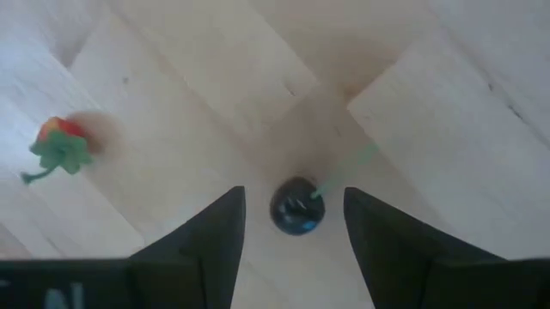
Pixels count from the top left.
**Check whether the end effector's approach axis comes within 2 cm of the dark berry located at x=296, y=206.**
yes

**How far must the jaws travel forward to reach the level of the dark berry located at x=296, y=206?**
1.0 cm

